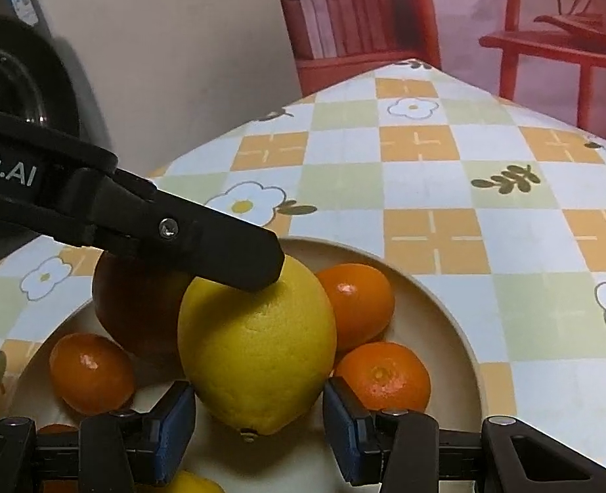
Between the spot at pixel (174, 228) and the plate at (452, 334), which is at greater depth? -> Farther: the plate at (452, 334)
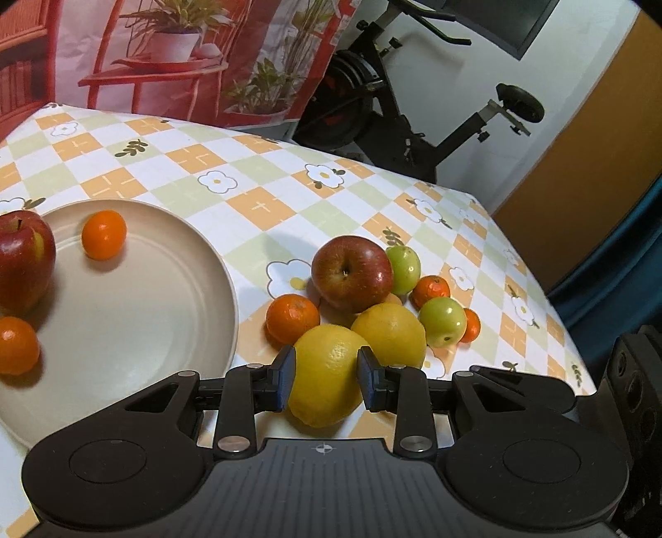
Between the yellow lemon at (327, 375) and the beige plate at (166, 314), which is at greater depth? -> Farther: the beige plate
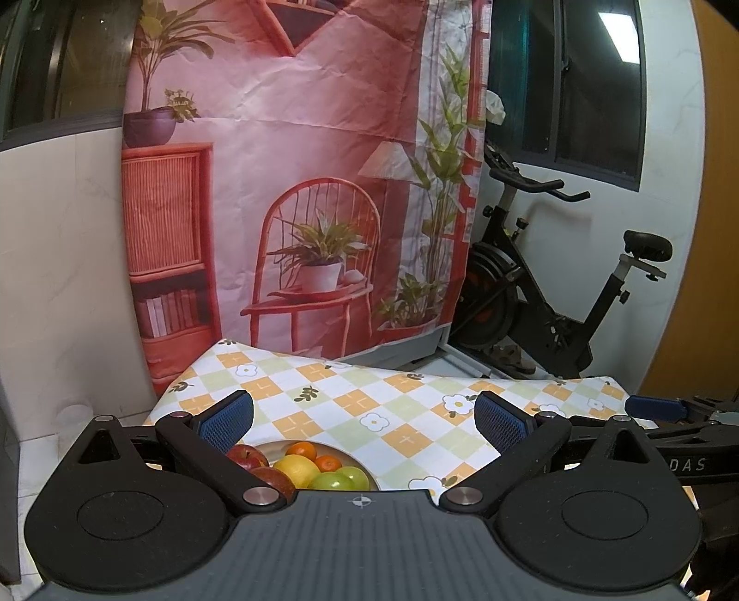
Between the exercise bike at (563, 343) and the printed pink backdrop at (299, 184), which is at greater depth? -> Farther: the exercise bike
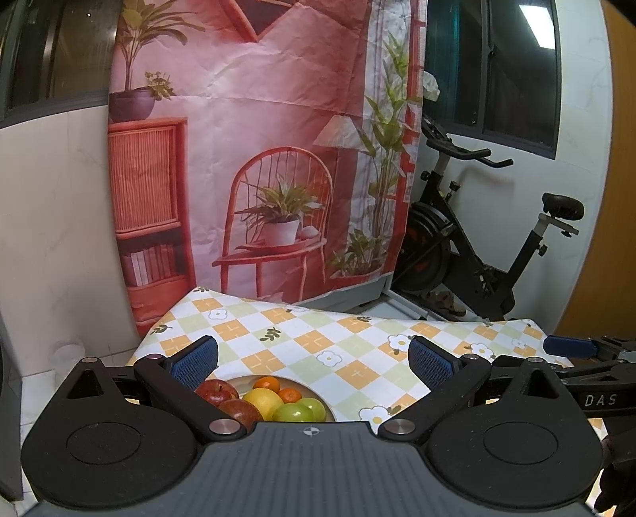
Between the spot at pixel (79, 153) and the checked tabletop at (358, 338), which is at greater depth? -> Farther: the spot at pixel (79, 153)
